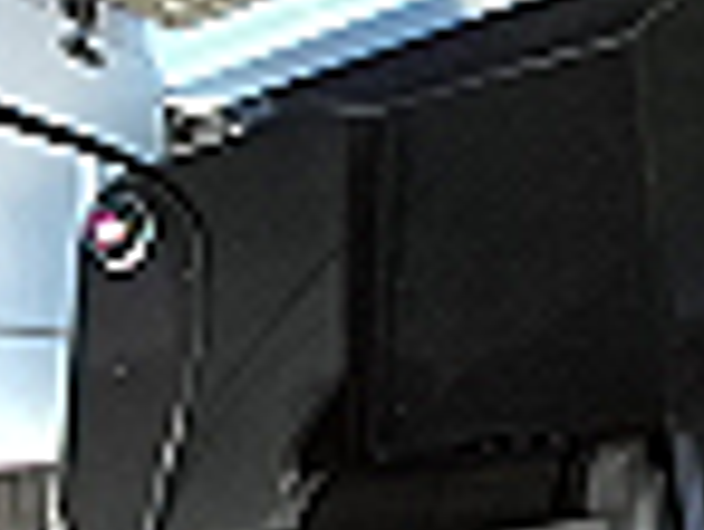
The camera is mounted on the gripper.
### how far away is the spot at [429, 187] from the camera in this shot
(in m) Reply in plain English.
Along the camera's viewing axis, the spot at [429, 187] is 0.554 metres out.

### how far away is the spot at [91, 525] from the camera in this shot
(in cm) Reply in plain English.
The spot at [91, 525] has a depth from the camera of 57.5 centimetres.

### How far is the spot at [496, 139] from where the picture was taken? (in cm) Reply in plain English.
The spot at [496, 139] is at a depth of 54.0 centimetres.

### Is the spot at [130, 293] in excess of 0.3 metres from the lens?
yes

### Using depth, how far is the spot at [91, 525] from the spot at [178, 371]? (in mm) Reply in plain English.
A straight line from the spot at [91, 525] to the spot at [178, 371] would be 118 millimetres long.

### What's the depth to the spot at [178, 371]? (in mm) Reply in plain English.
The camera is separated from the spot at [178, 371] by 572 millimetres.

